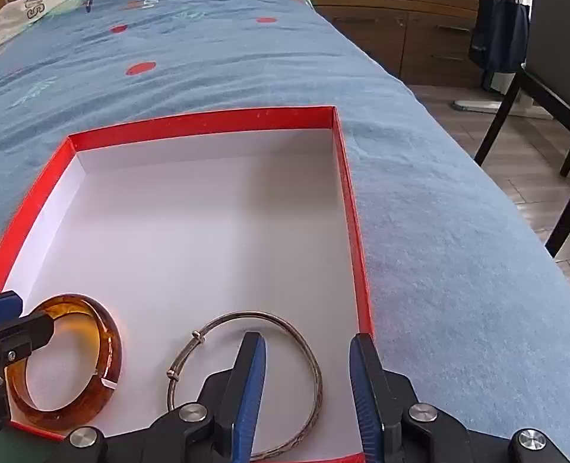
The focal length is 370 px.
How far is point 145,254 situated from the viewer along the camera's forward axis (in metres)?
0.206

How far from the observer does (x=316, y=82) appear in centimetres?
36.4

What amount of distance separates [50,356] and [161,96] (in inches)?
11.25

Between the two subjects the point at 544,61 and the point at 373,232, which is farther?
the point at 544,61

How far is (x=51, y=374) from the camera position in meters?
0.154

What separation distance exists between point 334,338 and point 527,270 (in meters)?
0.129

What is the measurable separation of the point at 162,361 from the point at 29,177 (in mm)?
237

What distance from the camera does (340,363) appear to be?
0.153 metres

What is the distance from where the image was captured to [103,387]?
0.469ft

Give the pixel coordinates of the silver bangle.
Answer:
(240, 320)

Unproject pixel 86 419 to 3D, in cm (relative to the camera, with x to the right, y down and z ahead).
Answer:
(-9.3, 8.5, 13.5)

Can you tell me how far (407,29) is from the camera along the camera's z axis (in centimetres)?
137.0

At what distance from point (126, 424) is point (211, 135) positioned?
0.186 meters

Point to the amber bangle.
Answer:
(103, 348)

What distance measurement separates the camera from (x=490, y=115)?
139.4cm

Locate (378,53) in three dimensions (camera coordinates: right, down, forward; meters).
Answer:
(0.400, -0.790, 1.446)

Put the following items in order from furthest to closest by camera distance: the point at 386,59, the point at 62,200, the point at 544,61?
the point at 386,59 → the point at 544,61 → the point at 62,200

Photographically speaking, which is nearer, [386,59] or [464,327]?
[464,327]

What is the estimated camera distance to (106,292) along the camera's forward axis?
0.188 m
